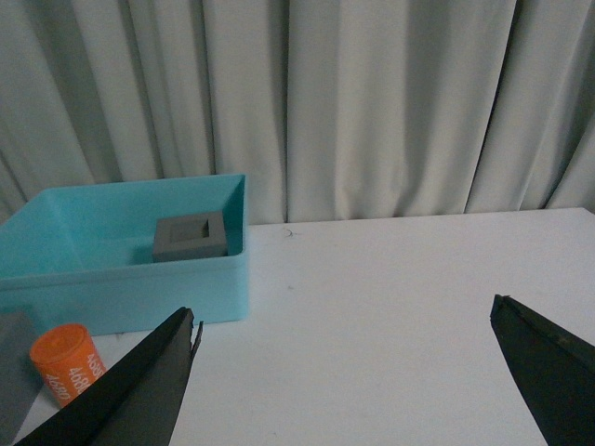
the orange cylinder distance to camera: 32 cm
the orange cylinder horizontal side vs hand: left
